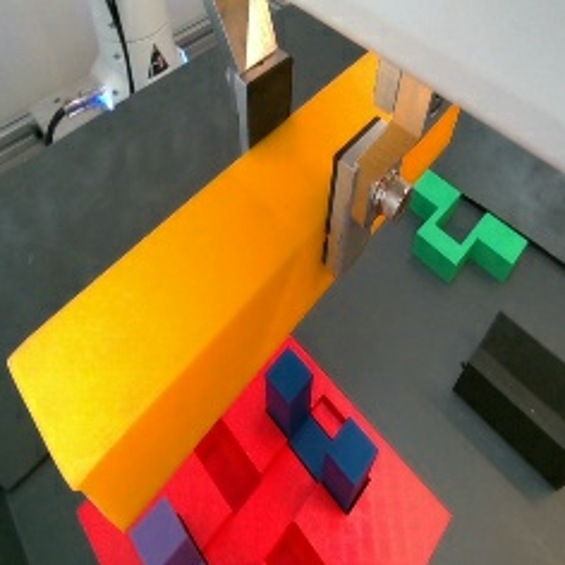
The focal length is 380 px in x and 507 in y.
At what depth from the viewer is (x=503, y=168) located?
0.555 m

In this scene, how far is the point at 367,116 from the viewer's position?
6.60 inches

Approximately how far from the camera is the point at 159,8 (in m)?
0.538

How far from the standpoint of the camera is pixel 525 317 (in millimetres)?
480

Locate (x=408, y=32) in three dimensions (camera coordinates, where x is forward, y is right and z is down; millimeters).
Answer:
(63, 21, -31)

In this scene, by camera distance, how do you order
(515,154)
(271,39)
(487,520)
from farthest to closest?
1. (515,154)
2. (487,520)
3. (271,39)

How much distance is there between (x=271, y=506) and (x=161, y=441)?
0.244 m

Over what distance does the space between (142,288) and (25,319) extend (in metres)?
0.341

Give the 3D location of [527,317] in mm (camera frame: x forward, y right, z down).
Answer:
(480, 315, 33)

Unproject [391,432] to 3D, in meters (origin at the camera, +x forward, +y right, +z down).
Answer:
(0.409, 0.119, 0.123)

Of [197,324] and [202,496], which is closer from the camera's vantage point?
[197,324]

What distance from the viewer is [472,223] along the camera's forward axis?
0.560m

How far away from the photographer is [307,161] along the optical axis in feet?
0.499

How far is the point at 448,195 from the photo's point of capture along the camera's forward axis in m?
0.546

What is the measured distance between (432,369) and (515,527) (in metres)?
0.140

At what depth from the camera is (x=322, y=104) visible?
0.558 ft

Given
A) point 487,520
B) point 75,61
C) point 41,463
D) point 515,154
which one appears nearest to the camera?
point 487,520

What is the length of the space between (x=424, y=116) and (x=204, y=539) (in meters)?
0.300

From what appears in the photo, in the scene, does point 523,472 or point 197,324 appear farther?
point 523,472

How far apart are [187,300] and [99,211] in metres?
0.349

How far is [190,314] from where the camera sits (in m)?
0.117

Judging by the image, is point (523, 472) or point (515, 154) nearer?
point (523, 472)

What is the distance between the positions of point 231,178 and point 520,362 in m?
0.418
